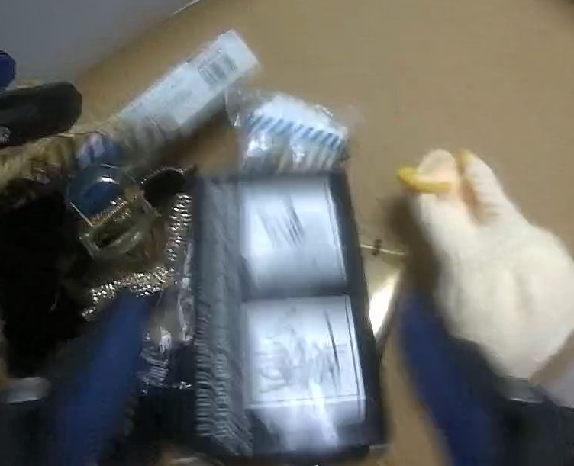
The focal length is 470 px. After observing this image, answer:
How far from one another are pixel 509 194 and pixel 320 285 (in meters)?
0.13

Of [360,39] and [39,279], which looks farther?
[360,39]

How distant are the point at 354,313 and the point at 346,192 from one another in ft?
0.15

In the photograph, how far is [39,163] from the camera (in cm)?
17.2

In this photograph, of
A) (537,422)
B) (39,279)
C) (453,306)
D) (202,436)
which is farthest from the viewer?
(39,279)

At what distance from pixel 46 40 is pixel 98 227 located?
0.15m

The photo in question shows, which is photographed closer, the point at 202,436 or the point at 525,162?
the point at 202,436

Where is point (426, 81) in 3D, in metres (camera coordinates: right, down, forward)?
(0.080, -0.084, 0.250)

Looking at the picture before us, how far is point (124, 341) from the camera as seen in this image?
0.319ft

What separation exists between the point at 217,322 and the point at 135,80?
196 mm

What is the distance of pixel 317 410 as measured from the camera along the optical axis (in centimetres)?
13.9

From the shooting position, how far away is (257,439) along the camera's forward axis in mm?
136

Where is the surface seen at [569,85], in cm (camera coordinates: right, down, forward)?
(17.2, -8.3, 23.6)

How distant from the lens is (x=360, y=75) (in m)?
0.26

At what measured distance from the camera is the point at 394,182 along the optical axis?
23.3 centimetres

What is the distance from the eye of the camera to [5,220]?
0.576ft

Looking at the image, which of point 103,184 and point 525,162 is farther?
point 525,162

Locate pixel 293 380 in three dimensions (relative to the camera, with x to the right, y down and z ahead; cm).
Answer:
(0.2, 4.7, 14.3)

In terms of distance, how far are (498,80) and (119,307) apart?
238 mm

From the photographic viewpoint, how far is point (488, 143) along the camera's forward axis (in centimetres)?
23.2

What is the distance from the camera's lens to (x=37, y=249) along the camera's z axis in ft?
0.60

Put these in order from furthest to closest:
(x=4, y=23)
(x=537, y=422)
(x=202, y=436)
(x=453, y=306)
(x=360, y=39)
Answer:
(x=360, y=39) > (x=4, y=23) > (x=453, y=306) > (x=202, y=436) > (x=537, y=422)

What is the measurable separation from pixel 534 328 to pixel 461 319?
29mm
